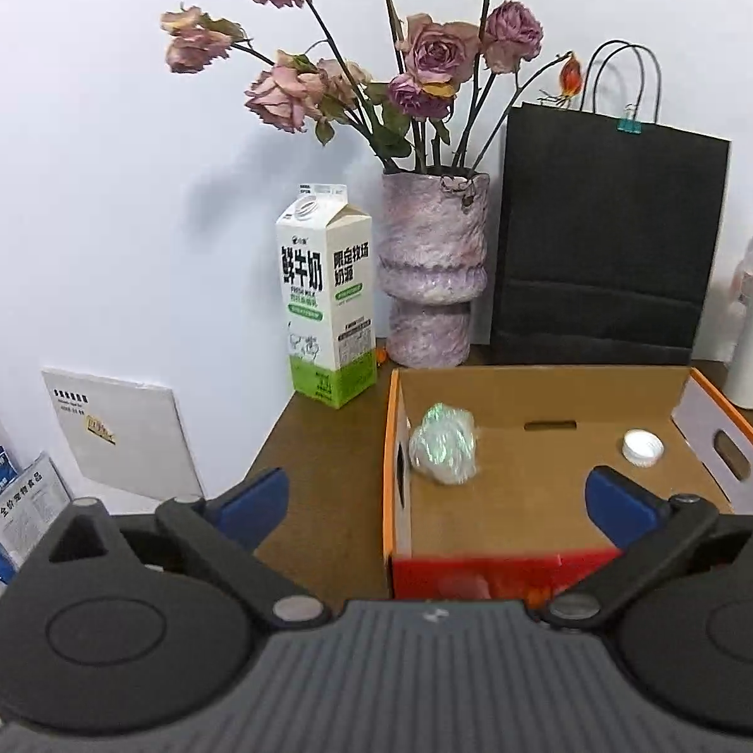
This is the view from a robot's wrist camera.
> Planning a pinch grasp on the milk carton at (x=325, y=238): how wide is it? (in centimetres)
9.4 centimetres
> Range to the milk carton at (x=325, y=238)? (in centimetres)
41.7 centimetres
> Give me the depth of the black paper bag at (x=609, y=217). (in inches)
19.2 inches
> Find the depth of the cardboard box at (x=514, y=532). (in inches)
14.1 inches
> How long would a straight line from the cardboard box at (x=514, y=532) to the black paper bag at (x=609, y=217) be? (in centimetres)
34.6 centimetres
